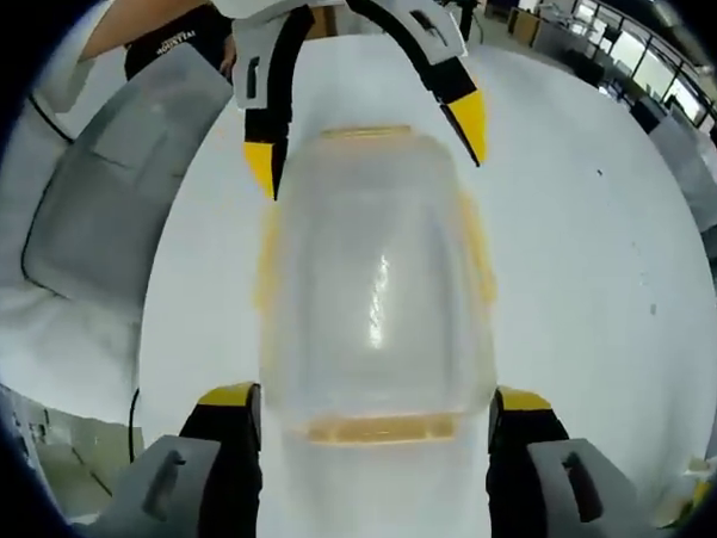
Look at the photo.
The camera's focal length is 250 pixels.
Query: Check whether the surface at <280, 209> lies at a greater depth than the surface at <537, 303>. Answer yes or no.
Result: yes
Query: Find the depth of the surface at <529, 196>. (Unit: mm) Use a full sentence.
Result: The camera is separated from the surface at <529, 196> by 210mm.
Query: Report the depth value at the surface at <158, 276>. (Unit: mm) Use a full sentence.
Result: From the lens, the surface at <158, 276> is about 210mm away.
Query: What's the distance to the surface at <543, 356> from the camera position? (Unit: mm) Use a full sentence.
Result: Seen from the camera, the surface at <543, 356> lies at a depth of 155mm.
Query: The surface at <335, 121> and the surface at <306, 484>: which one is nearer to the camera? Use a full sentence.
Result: When the surface at <335, 121> and the surface at <306, 484> are compared by distance to the camera, the closer is the surface at <306, 484>.
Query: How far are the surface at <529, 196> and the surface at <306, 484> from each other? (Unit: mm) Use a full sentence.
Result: The segment joining the surface at <529, 196> and the surface at <306, 484> has a length of 330mm.
